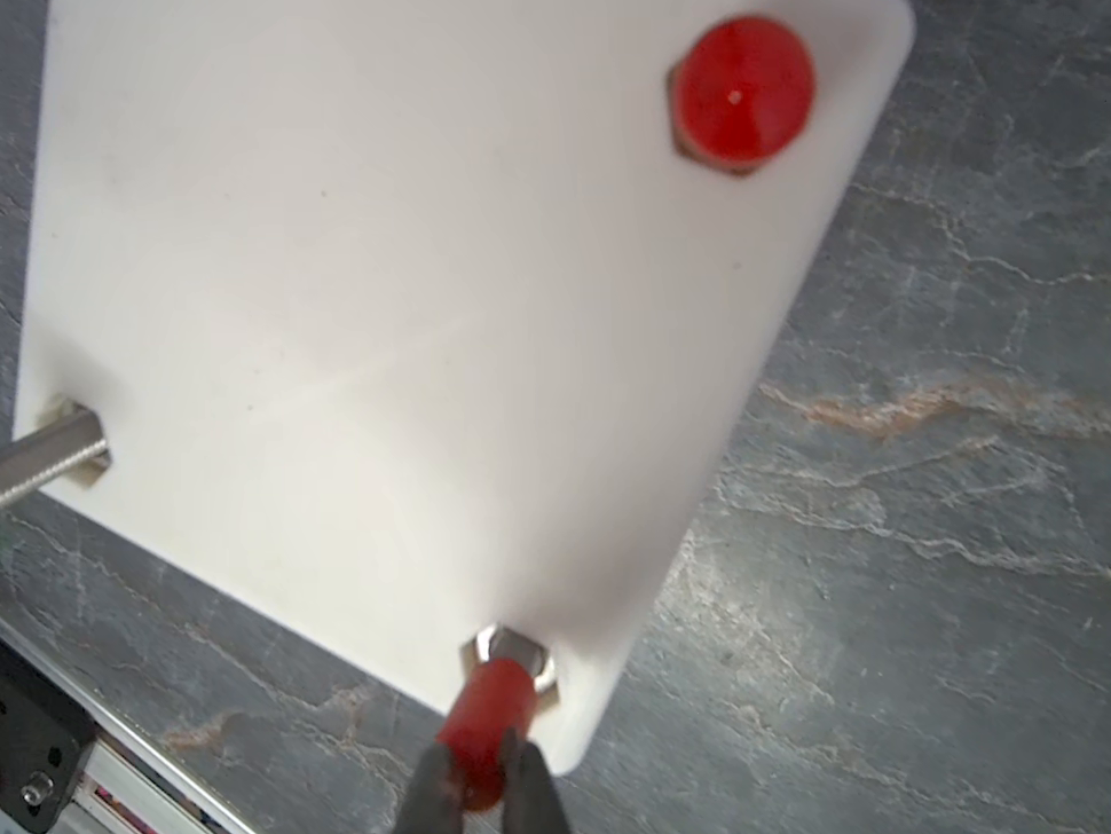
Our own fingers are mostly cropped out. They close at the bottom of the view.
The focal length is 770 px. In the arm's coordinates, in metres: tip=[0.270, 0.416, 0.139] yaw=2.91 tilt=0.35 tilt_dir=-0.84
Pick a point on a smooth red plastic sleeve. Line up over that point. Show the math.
Smooth red plastic sleeve: at (493, 700)
Where the gripper would land: (480, 785)
Offset right in the picture ≈ -0.001 m
Offset up in the picture ≈ 0.005 m
Picture right, in the arm's axes = (cos(yaw), sin(yaw)) = (cos(2.91), sin(2.91)) = (-0.973, 0.230)
Picture up, in the arm's axes = (-sin(yaw), cos(yaw)) = (-0.230, -0.973)
Move = offset right · picture right + offset up · picture up = -0.001 · (-0.973, 0.230) + 0.005 · (-0.230, -0.973) = (0.000, -0.005) m
Target = tip + move = (0.270, 0.416) + (0.000, -0.005) = (0.270, 0.411) m
Distance to move = √(0.000² + (-0.005)²) = 0.005 m
Lined up before moving (within 0.02 m)? 0.005 < 0.02, so yes
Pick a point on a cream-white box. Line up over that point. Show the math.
Cream-white box: at (380, 225)
Where the gripper would land: (480, 785)
Offset right in the picture ≈ -0.019 m
Offset up in the picture ≈ 0.062 m
Picture right, in the arm's axes = (cos(yaw), sin(yaw)) = (cos(2.91), sin(2.91)) = (-0.973, 0.230)
Picture up, in the arm's axes = (-sin(yaw), cos(yaw)) = (-0.230, -0.973)
Move = offset right · picture right + offset up · picture up = -0.019 · (-0.973, 0.230) + 0.062 · (-0.230, -0.973) = (0.004, -0.065) m
Target = tip + move = (0.270, 0.416) + (0.004, -0.065) = (0.274, 0.351) m
Distance to move = √(0.004² + (-0.065)²) = 0.065 m
Lined up before moving (within 0.02 m)? 0.065 ≥ 0.02, so no
